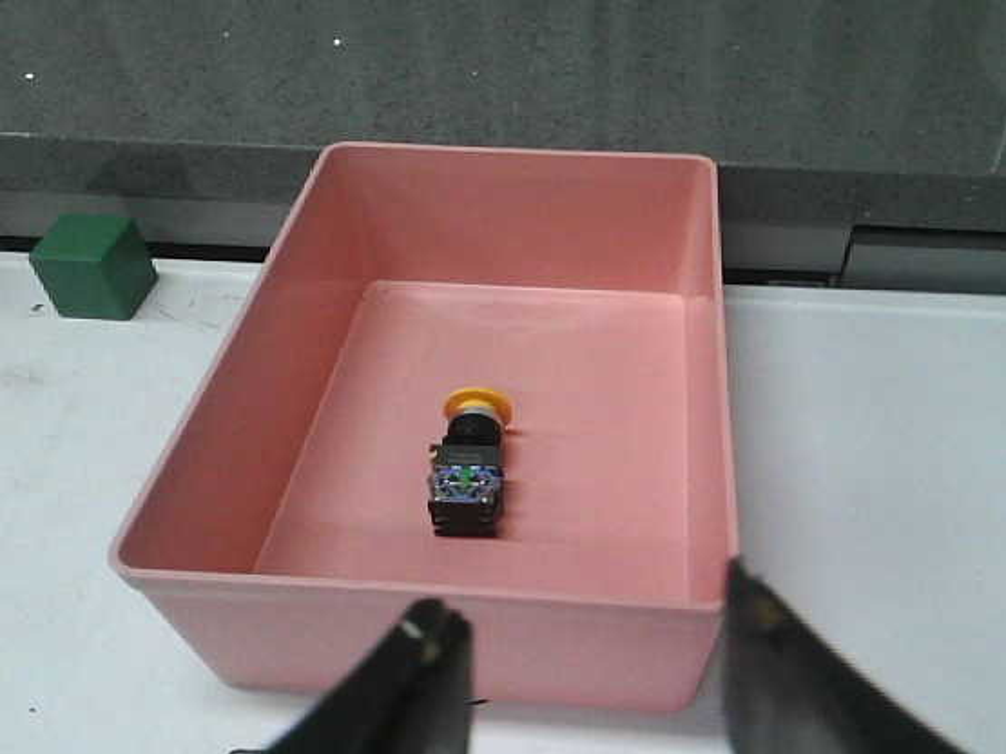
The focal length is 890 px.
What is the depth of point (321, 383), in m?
0.534
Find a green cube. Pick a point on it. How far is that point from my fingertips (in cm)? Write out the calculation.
Where the fingertips would meet: at (597, 658), depth ≈ 11.7 cm
Green cube: at (95, 267), depth ≈ 55.6 cm
Ahead = object depth − fingertip depth = 55.6 − 11.7 = 43.9 cm
Right of the fingertips ≈ -29.9 cm
Down from the fingertips ≈ -12.2 cm
Distance = √(ahead² + right² + down²) = √(43.9² + (-29.9)² + (-12.2)²) = 54.5 cm
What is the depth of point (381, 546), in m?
0.460
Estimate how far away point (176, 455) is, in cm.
38.1
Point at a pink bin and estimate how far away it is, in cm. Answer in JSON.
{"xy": [546, 276], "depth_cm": 59.9}
